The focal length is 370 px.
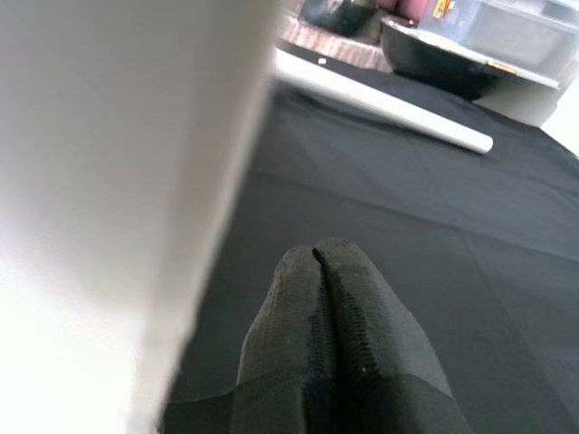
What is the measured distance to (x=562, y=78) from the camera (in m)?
0.827

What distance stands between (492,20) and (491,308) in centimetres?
71.8

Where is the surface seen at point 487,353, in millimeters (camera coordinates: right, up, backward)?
(123, -86, -232)

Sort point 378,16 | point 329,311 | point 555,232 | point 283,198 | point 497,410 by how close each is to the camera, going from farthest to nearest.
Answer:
point 378,16 > point 555,232 > point 283,198 > point 497,410 > point 329,311

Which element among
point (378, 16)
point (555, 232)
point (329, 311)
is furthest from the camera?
point (378, 16)

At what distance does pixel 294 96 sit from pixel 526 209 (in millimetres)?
323

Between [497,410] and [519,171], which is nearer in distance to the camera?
[497,410]

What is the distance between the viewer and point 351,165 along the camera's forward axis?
0.386 metres

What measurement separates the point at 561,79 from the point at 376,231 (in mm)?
817

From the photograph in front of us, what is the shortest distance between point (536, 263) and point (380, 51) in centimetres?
81.8

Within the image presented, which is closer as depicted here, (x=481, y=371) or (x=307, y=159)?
(x=481, y=371)

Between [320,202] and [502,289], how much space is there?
6.37 inches

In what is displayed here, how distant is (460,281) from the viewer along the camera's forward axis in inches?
11.20

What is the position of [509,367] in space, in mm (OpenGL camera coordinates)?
(136, -94, -229)

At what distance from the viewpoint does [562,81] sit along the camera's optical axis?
0.828 metres

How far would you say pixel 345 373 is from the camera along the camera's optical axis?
6.1 centimetres

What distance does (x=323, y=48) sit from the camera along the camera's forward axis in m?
1.073

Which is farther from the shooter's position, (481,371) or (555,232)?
(555,232)

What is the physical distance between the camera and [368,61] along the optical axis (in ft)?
3.577

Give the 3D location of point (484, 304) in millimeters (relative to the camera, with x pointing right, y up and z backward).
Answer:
(143, -65, -272)

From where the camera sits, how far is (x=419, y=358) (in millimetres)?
60

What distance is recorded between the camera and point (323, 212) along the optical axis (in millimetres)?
300

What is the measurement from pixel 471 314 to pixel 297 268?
22.4cm
